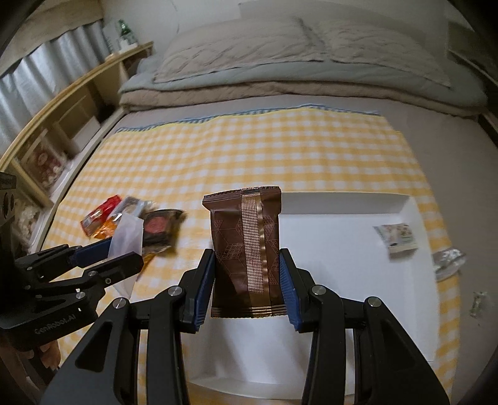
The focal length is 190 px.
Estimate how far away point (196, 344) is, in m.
0.202
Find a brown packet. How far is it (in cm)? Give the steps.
Position in the image: (244, 217)
Edge pixels: (215, 253), (278, 251)
Span in the image = sqrt((278 - 215)^2 + (253 - 251)^2) = 63 px
Real span ≈ 3.8 cm
Distance = focal length * real span / span in the image = 190 * 3.8 / 63 = 11.5 cm
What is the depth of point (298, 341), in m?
0.187
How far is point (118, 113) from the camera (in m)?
0.714
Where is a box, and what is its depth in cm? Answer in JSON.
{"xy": [258, 357], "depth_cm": 18.3}
